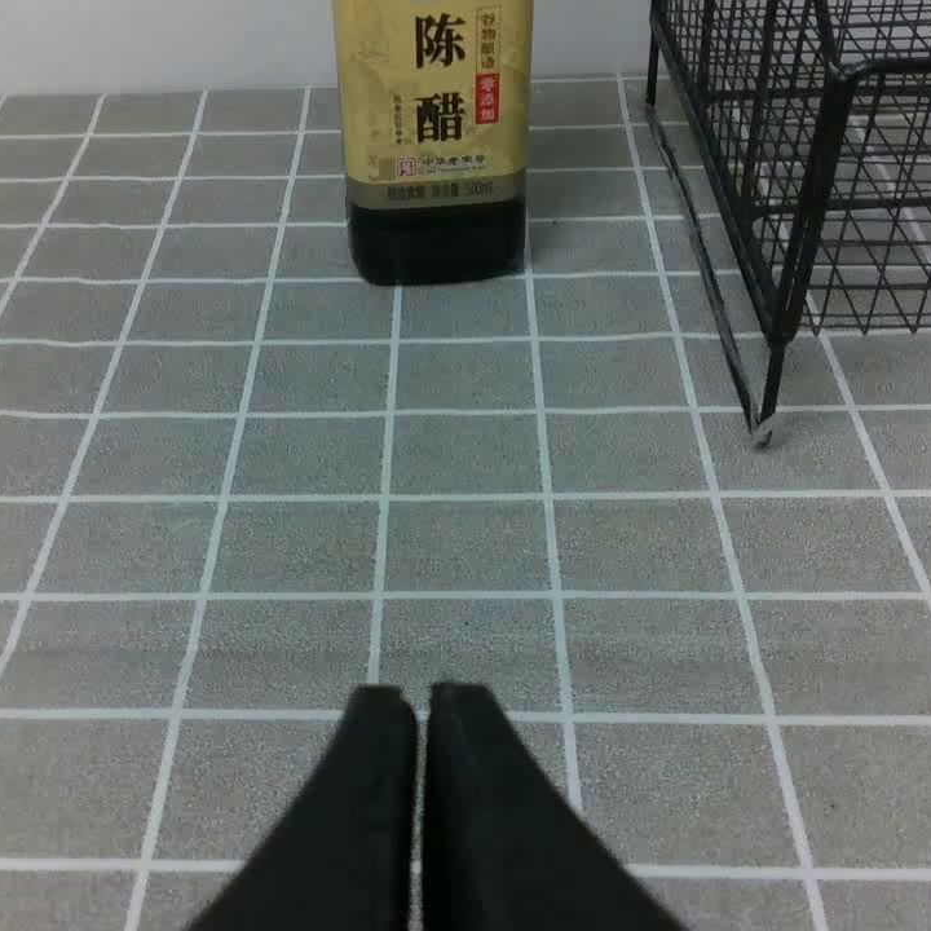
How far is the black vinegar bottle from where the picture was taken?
~14.6 inches.
